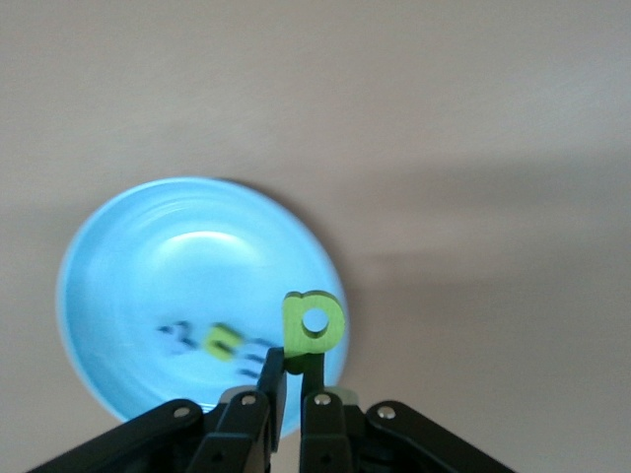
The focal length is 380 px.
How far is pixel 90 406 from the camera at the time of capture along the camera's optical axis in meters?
0.310

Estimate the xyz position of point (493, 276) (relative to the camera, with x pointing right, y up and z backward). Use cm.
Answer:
(11.9, -2.4, -25.8)

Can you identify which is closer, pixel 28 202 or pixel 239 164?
pixel 239 164

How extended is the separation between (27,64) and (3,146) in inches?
2.39

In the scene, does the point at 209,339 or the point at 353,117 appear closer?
the point at 353,117

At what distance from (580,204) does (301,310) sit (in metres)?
0.205

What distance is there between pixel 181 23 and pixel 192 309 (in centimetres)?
19.4

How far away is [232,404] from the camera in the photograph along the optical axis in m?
0.116

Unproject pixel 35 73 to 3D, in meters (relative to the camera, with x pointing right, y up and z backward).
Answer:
(-0.195, 0.115, -0.261)

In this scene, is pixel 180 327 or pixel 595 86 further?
pixel 180 327

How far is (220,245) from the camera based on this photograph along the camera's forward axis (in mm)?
267

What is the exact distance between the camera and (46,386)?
310 mm

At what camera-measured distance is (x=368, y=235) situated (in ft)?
0.854

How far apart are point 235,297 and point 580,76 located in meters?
0.263

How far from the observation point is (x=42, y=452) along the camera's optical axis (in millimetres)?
323

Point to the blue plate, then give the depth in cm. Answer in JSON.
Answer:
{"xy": [149, 256], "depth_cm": 27.3}

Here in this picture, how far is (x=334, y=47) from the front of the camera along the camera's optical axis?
9.44 inches

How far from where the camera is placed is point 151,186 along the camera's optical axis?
242 millimetres
